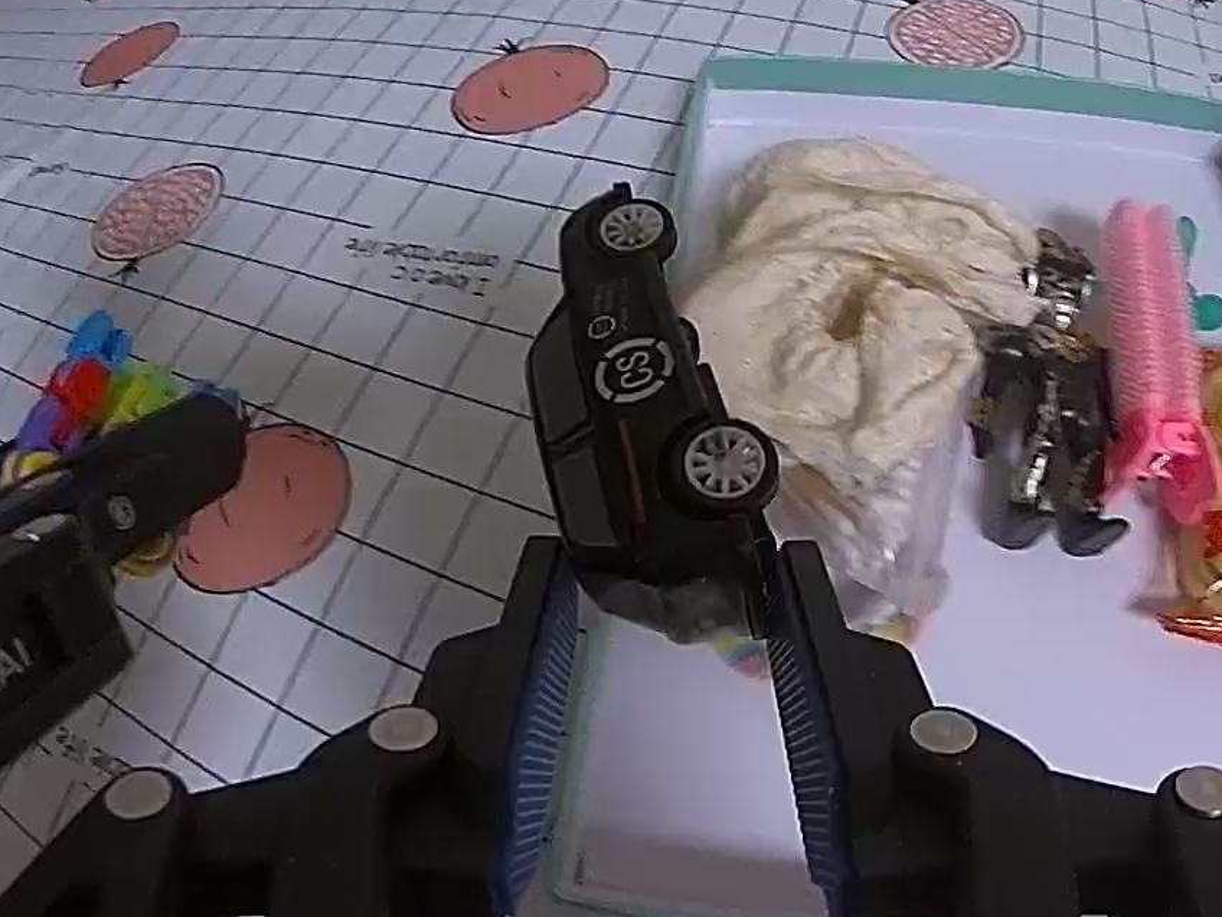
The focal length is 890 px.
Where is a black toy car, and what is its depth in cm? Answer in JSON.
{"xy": [656, 482], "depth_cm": 10.8}
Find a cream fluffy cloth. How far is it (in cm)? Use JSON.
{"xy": [848, 293], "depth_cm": 22.7}
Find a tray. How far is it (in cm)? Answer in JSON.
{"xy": [672, 806], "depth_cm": 20.3}
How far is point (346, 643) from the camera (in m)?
0.239
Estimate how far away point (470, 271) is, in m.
0.323
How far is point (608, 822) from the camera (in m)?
0.201
